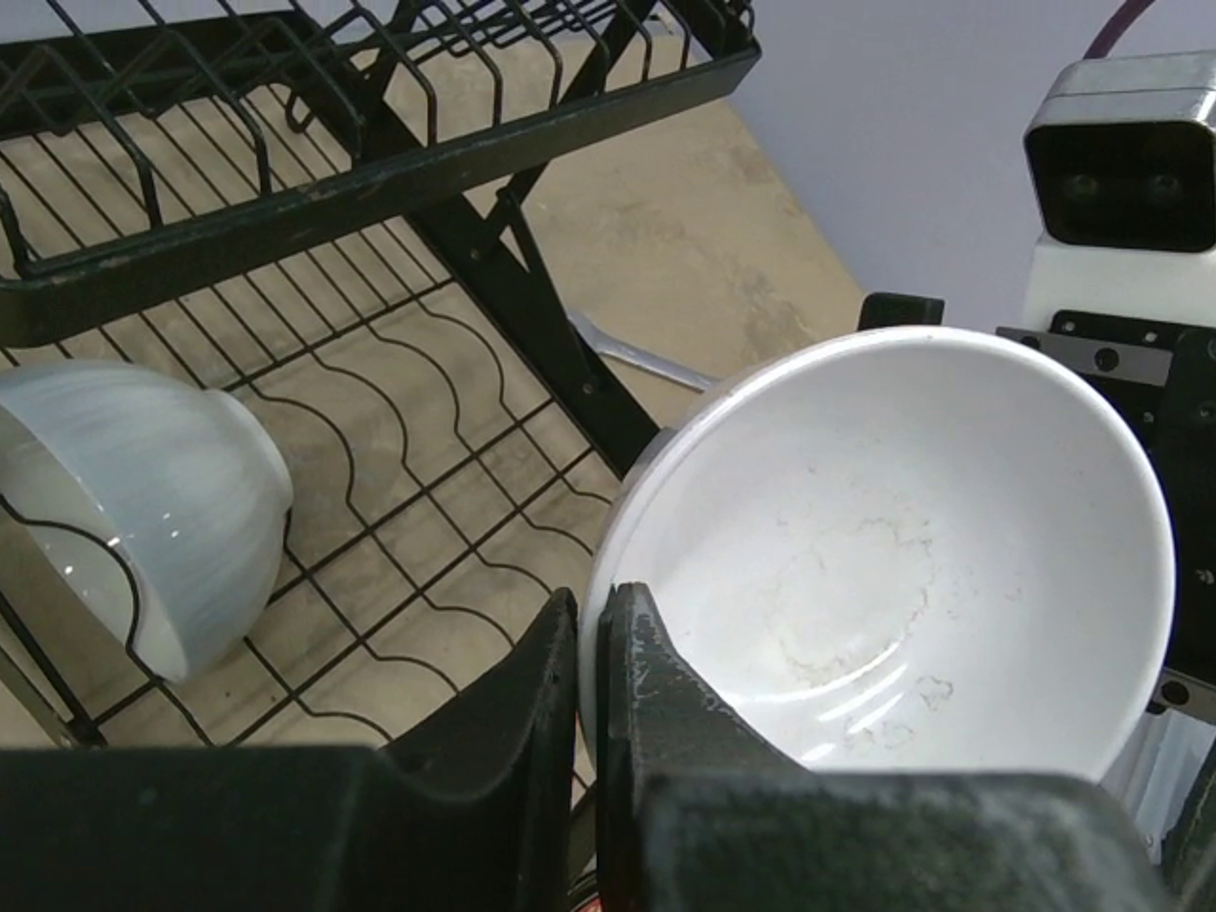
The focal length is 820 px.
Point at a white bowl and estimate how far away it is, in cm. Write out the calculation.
Pixel: (130, 456)
Opposite edges: (48, 366), (257, 617)
Apparent size = √((257 − 48)² + (617 − 366)²) = 327 px
Actual size ≈ 10.2 cm
Depth = focal length × actual size ÷ apparent size = 820 × 10.2 ÷ 327 = 25.6 cm
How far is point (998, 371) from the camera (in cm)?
13.7
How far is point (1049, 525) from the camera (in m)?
0.16
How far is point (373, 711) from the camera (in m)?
0.37
